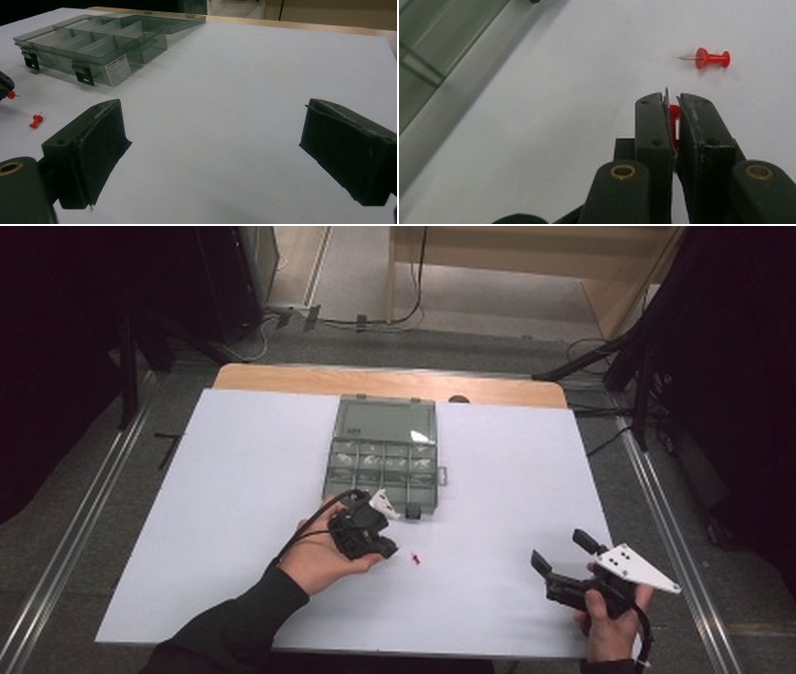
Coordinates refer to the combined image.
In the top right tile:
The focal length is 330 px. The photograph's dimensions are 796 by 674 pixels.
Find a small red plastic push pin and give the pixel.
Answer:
(675, 122)

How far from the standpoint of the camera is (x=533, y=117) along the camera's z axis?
0.129m

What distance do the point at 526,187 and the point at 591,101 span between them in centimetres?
4.0

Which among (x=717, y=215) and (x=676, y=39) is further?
(x=676, y=39)

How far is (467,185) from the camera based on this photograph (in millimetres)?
123

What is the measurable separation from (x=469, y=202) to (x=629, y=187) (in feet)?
0.261

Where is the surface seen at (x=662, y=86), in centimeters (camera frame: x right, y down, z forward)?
(2.7, -1.1, 13.3)

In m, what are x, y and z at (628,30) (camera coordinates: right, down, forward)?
(0.013, -0.034, 0.138)

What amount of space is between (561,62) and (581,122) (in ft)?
0.085

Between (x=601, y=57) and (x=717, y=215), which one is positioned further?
(x=601, y=57)

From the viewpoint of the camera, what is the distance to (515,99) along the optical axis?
0.130m

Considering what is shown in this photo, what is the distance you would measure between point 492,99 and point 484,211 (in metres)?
0.041

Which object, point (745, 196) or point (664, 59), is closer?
point (745, 196)

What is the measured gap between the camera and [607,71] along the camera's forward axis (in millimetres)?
134

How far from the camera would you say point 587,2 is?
140 mm

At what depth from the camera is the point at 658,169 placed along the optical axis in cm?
7.3

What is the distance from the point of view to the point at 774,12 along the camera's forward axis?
0.142 m

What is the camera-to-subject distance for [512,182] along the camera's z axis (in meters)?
0.124
